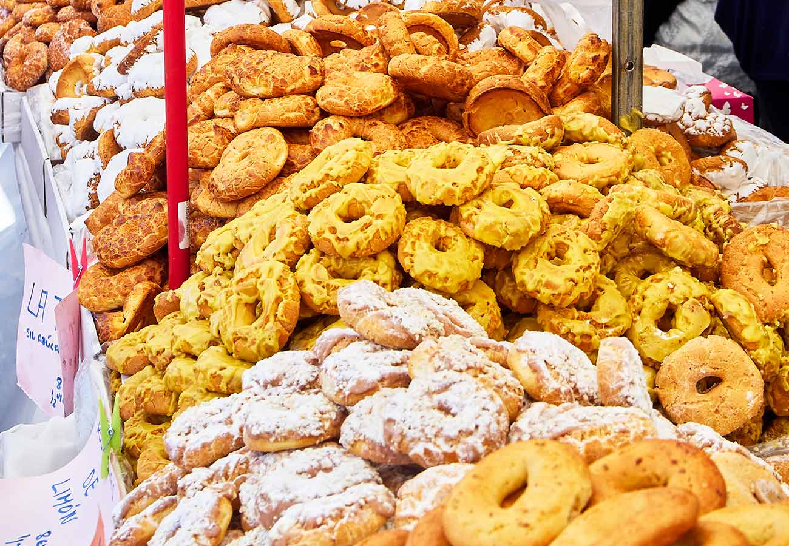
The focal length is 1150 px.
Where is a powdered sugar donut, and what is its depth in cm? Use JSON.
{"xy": [583, 427], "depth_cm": 67.3}
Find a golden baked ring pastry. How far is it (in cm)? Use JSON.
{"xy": [706, 394], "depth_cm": 88.4}
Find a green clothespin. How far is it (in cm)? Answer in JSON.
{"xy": [109, 435], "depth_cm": 91.4}
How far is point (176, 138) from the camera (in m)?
1.136
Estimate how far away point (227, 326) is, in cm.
93.5
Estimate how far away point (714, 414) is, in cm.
87.3
